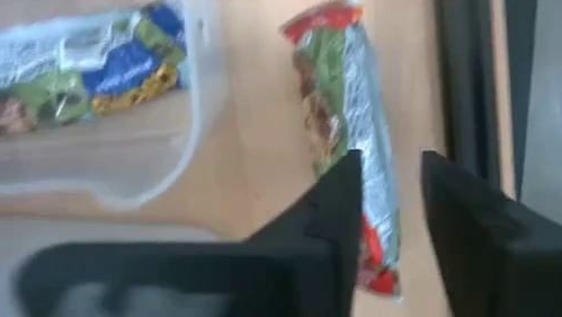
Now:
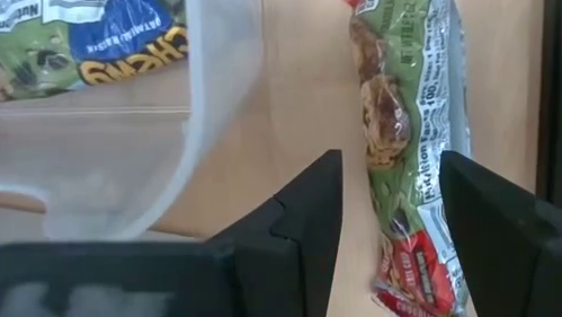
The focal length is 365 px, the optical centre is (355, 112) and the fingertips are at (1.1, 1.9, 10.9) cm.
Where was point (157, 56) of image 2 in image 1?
[147, 91]
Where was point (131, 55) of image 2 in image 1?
[129, 91]
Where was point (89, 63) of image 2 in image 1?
[98, 99]
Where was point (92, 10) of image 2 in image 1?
[98, 59]
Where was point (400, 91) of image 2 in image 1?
[331, 102]
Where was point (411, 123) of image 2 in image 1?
[341, 125]
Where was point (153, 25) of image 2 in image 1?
[146, 68]
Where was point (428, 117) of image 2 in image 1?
[354, 120]
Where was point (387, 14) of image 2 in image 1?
[317, 48]
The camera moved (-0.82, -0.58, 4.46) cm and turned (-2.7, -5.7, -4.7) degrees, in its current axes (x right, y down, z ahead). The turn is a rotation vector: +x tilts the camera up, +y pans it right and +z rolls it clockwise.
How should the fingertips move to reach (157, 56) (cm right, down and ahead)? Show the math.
In image 1: (147, 91)
Lens distortion: small
With the camera's turn undone = (147, 91) rotated by (2.7, 5.7, 4.7) degrees = (195, 60)
Disparity in x = 195 - 157 = 38 px
Pixels from centre = 195 - 355 = -160 px
Depth = (focal length · move right - pixels from centre · move ahead) / disparity = (365 · (-0.82) - (-160) · 4.46) / 38 = (-299.3 - (-713.6)) / 38 = 414.3 / 38 = 10.9 cm
Right of the camera = (x - centre x) · depth / focal length = (157 - 355) · 10.9 / 365 = -5.9 cm
Down from the camera = (y - centre y) · depth / focal length = (56 - 112) · 10.9 / 365 = -1.7 cm
Offset = (right, down, depth) - fingertips = (-5.9, -1.7, 10.9) - (1.1, 1.9, 10.9) = (-7.0, -3.6, 0.0) cm
If I closed now, would that point be between the fingertips? no
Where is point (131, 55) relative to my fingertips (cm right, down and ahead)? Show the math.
In image 1: (129, 91)
Lens distortion: small
With the camera's turn undone = (129, 91) rotated by (2.7, 5.7, 4.7) degrees = (178, 59)
Disparity in x = 178 - 131 = 47 px
Pixels from centre = 178 - 355 = -177 px
Depth = (focal length · move right - pixels from centre · move ahead) / disparity = (365 · (-0.82) - (-177) · 4.46) / 47 = (-299.3 - (-789.42)) / 47 = 490.12 / 47 = 10.4 cm
Right of the camera = (x - centre x) · depth / focal length = (131 - 355) · 10.4 / 365 = -6.4 cm
Down from the camera = (y - centre y) · depth / focal length = (55 - 112) · 10.4 / 365 = -1.6 cm
Offset = (right, down, depth) - fingertips = (-6.4, -1.6, 10.4) - (1.1, 1.9, 10.9) = (-7.5, -3.5, -0.5) cm
If I closed now, would that point be between the fingertips? no
